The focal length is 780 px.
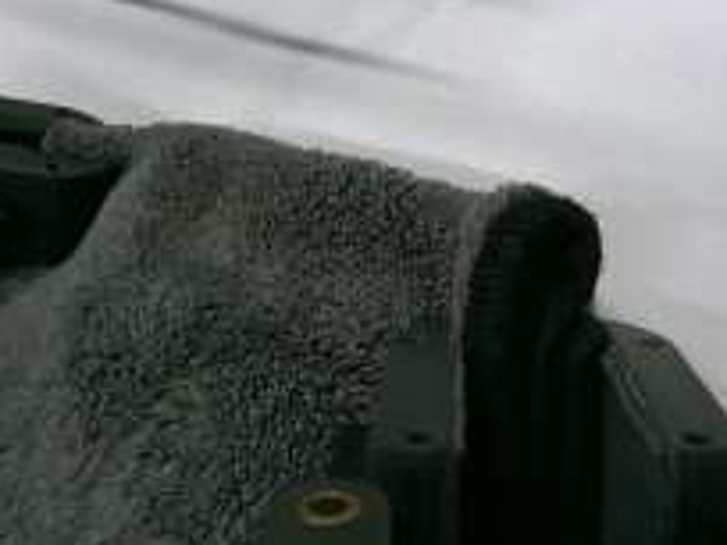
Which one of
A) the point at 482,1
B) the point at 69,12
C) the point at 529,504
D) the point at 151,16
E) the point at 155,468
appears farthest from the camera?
the point at 69,12

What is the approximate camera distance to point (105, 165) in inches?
6.71

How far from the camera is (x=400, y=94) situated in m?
0.166

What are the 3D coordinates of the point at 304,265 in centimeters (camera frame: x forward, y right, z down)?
(12.0, -0.8, -0.1)

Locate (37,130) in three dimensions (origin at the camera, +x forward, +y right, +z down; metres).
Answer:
(0.176, -0.068, -0.030)

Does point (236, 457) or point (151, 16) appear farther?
point (151, 16)

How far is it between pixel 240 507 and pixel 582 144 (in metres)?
0.085

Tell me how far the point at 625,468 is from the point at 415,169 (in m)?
0.089

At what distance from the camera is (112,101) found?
0.220 meters

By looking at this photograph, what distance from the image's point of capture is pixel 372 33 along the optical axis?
0.181 metres

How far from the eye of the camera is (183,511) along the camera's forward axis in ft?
0.331

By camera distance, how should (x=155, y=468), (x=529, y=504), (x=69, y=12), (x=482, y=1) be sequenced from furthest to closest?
(x=69, y=12)
(x=482, y=1)
(x=155, y=468)
(x=529, y=504)

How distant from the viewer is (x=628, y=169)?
0.129 metres

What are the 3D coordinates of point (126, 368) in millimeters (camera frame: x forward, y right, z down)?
(125, -36, 15)

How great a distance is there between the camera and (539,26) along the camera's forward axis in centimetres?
15.6

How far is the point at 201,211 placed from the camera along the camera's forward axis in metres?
0.146

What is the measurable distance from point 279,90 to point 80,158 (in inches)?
1.81

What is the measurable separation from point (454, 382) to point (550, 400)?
12mm

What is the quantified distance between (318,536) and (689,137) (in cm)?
9.8

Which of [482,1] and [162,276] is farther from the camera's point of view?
[482,1]

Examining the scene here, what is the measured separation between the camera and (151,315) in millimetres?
130

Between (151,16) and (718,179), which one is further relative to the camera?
(151,16)
